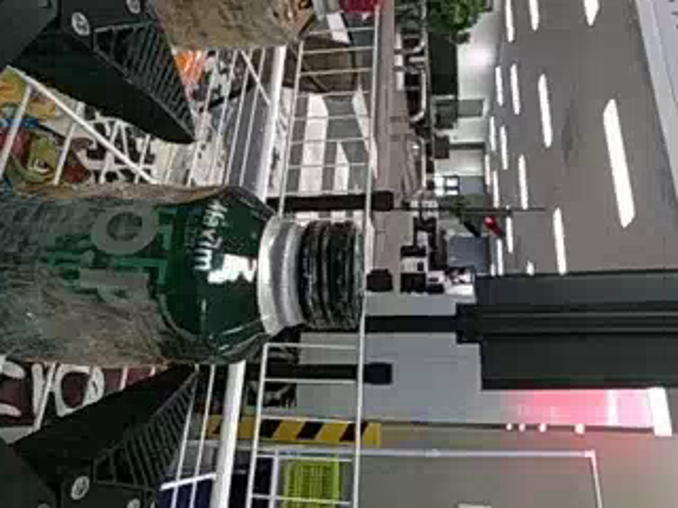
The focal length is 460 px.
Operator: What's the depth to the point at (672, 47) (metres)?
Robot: 0.38
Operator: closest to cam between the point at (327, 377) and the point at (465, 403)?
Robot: point at (327, 377)
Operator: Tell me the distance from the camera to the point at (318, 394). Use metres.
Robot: 2.02
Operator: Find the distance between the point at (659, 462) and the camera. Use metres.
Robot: 1.68
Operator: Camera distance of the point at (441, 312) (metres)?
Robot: 2.03
